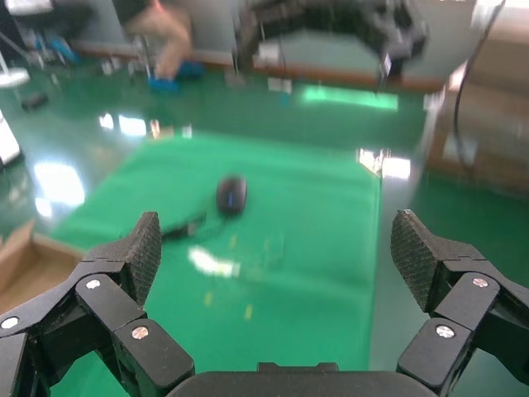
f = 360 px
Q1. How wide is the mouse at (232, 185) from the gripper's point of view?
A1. 5.9 cm or so.

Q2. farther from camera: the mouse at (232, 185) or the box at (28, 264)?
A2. Looks like the mouse.

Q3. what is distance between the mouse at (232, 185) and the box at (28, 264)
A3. It comes to 38.8 cm.

